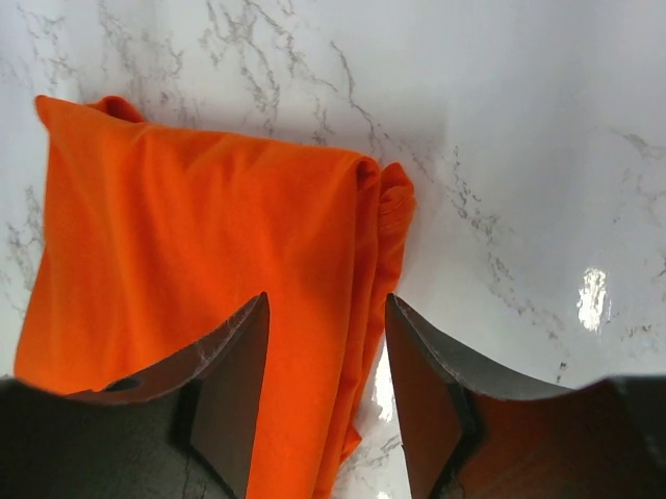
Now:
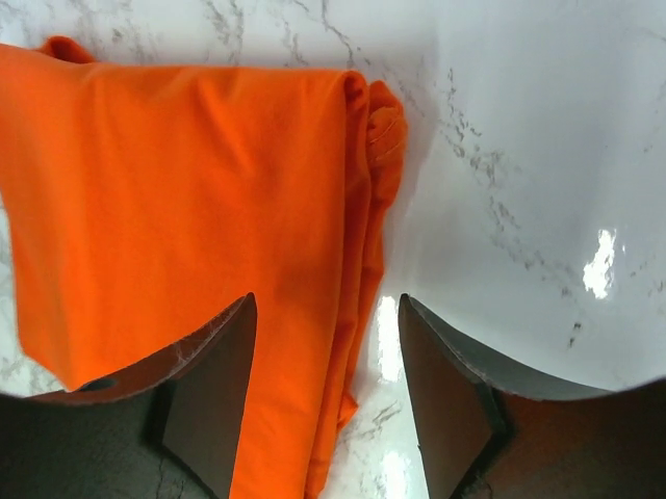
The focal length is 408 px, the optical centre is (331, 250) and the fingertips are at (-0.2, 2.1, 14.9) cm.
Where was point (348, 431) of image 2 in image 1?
[357, 459]
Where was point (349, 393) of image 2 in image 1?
[353, 427]
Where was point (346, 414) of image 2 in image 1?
[349, 446]
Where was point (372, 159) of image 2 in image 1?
[382, 227]
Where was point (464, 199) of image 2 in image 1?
[466, 253]
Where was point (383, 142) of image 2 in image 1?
[394, 215]
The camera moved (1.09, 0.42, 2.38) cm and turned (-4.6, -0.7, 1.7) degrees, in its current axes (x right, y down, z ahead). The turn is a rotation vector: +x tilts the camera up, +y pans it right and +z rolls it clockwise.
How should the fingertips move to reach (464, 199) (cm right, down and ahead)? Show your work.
In image 1: (466, 253)
Lens distortion: small
Without the rotation = (466, 253) rotated by (4.6, 0.7, -1.7) degrees = (472, 216)
Disparity in y = 216 - 199 = 17 px
Pixels from centre = 216 - 250 = -34 px
Depth = (focal length · move down - pixels from centre · move ahead) / disparity = (408 · 0.42 - (-34) · 2.38) / 17 = (171.36 - (-80.92)) / 17 = 252.28 / 17 = 14.8 cm
Right of the camera = (x - centre x) · depth / focal length = (464 - 331) · 14.8 / 408 = 4.8 cm
Down from the camera = (y - centre y) · depth / focal length = (199 - 250) · 14.8 / 408 = -1.9 cm
From the fingertips = (right, down, depth) - fingertips = (4.8, -1.9, 14.8) - (-0.2, 2.1, 14.9) = (5.0, -4.0, -0.1) cm
If I closed now, would that point be between the fingertips? no
